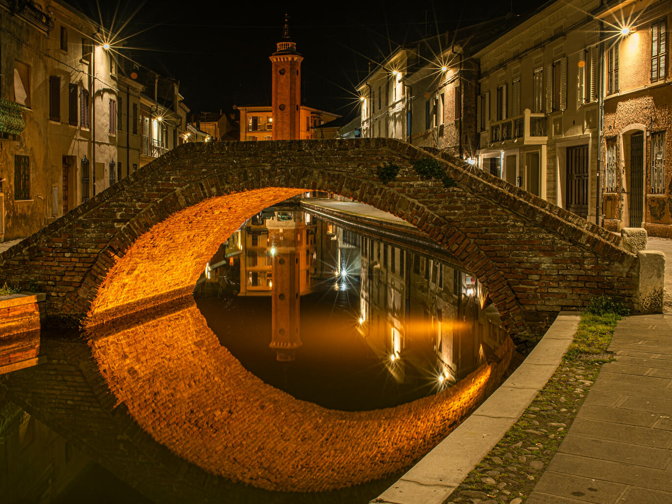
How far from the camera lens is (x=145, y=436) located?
6.59 m

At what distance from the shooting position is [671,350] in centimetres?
615

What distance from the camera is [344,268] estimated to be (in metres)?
19.8

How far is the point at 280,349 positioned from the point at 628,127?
45.5 ft

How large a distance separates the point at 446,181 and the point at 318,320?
4507mm

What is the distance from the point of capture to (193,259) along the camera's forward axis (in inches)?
551

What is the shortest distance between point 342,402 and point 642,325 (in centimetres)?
336

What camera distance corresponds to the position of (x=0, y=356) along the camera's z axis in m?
8.76

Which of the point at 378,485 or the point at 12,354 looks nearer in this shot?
the point at 378,485

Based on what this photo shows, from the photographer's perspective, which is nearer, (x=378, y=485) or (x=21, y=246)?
(x=378, y=485)

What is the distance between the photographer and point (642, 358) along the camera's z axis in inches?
231

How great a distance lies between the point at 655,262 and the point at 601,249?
0.60m

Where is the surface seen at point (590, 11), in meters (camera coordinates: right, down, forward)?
(8.02, -7.58, 21.06)

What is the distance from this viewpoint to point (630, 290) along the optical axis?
7.97m

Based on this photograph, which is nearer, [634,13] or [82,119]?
[634,13]

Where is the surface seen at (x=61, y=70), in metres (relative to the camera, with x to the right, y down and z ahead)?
(-9.67, -6.39, 23.18)

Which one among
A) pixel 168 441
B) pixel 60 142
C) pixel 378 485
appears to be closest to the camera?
pixel 378 485

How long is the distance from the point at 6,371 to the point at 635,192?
17196mm

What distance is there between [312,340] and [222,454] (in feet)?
15.3

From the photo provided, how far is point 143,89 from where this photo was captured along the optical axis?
36.9 m

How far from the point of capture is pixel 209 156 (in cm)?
1003

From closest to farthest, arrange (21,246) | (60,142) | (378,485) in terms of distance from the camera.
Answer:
(378,485), (21,246), (60,142)

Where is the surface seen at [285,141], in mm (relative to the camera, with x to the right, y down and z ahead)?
(-745, -1628, 9774)
